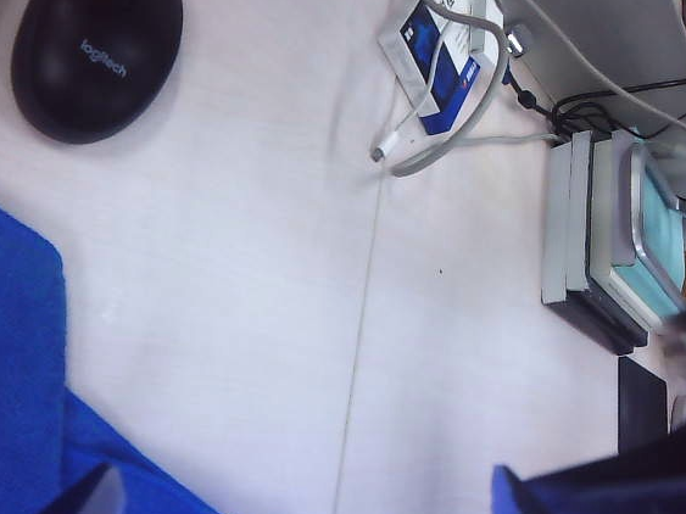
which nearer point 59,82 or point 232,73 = point 59,82
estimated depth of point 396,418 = 42.1 cm
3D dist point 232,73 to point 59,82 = 11.7 cm
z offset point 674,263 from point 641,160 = 11.8 cm
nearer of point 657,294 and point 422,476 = point 422,476
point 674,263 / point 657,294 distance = 9.5 cm
